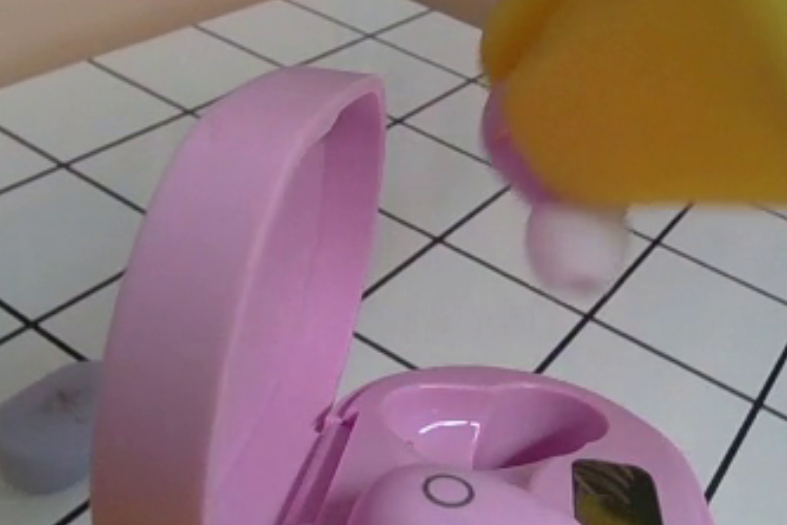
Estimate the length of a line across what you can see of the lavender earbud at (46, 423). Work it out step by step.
Real size: about 4.9 cm
Edge pixels: (46, 374), (46, 495)
Apparent size = 495 - 374 = 121 px
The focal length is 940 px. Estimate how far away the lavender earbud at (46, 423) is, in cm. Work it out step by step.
Distance from the camera = focal length * real size / apparent size = 940 * 4.9 / 121 = 38.1 cm
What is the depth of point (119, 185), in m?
0.538
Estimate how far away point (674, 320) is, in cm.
52.8
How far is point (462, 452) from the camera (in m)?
0.103
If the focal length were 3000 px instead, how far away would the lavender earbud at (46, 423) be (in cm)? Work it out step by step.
Distance from the camera = focal length * real size / apparent size = 3000 * 4.9 / 121 = 121.5 cm
